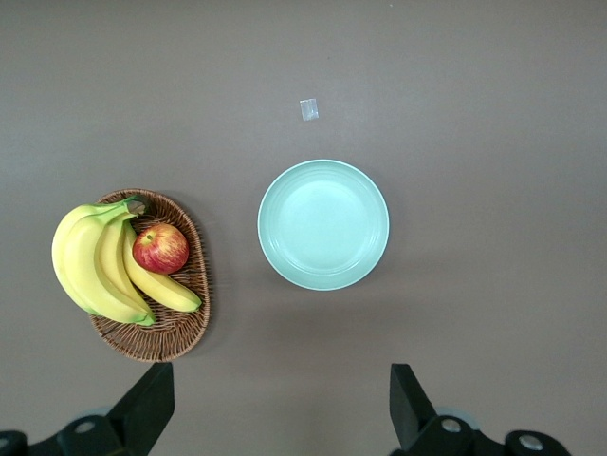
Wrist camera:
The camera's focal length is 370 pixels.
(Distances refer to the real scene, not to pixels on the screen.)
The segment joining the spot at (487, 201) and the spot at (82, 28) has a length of 27 in.
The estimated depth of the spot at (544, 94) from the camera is 21 in.
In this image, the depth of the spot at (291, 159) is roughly 22 in.
